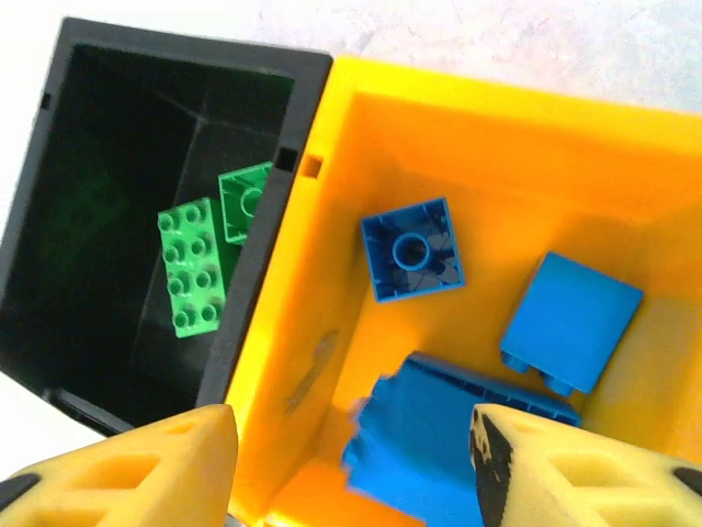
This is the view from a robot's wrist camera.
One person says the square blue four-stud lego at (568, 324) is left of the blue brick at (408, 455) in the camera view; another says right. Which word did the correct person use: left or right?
right
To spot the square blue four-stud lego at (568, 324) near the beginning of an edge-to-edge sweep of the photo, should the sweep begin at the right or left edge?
right
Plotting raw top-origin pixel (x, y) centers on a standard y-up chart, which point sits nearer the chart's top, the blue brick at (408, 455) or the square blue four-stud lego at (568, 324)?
the blue brick
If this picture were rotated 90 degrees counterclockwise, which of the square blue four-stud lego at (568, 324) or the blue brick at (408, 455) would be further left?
the square blue four-stud lego
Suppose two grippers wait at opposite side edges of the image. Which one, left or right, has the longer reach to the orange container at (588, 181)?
left
